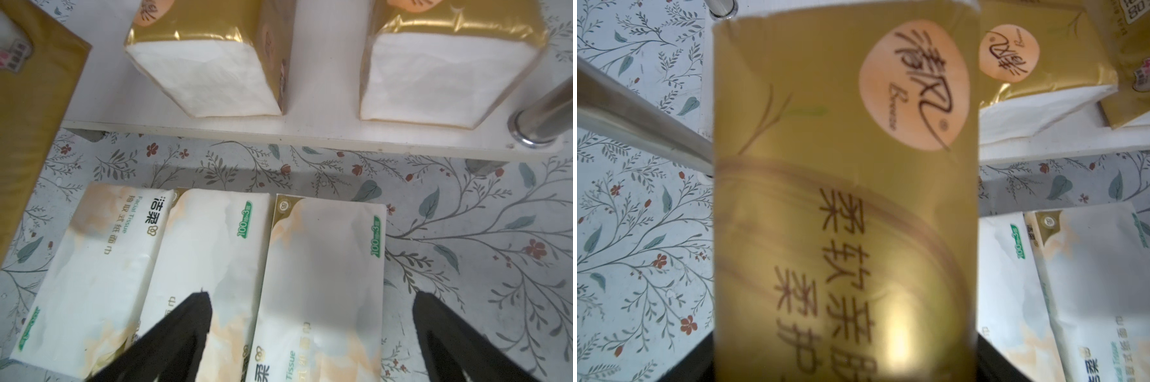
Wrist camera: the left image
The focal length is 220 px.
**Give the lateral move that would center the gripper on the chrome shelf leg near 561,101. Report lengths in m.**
right 0.146 meters

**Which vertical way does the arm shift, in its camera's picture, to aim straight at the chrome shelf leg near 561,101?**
up

